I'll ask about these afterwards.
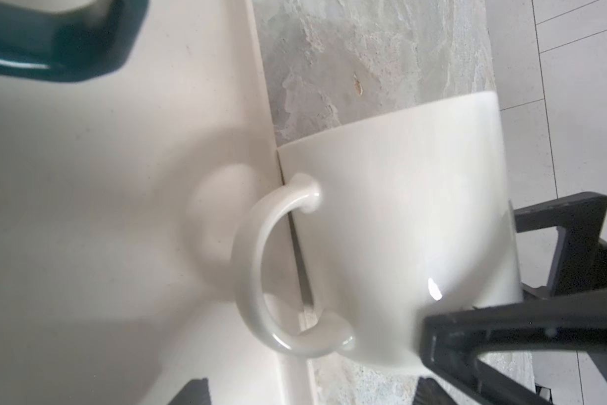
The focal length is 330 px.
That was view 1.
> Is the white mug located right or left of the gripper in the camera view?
right
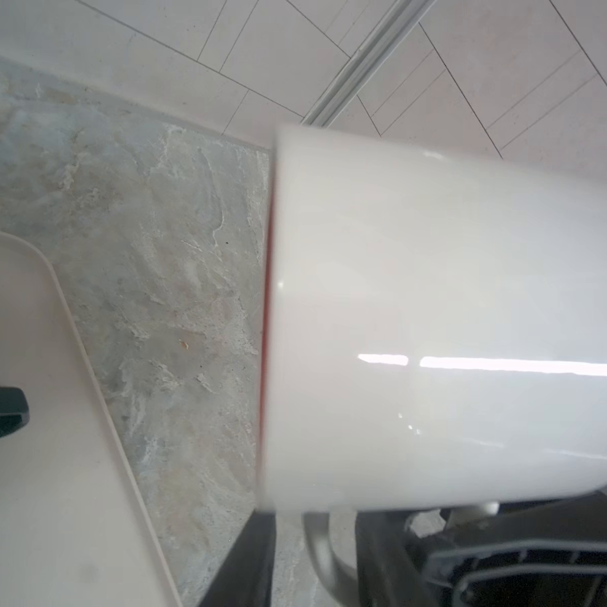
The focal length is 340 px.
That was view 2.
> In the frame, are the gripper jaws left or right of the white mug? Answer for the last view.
left
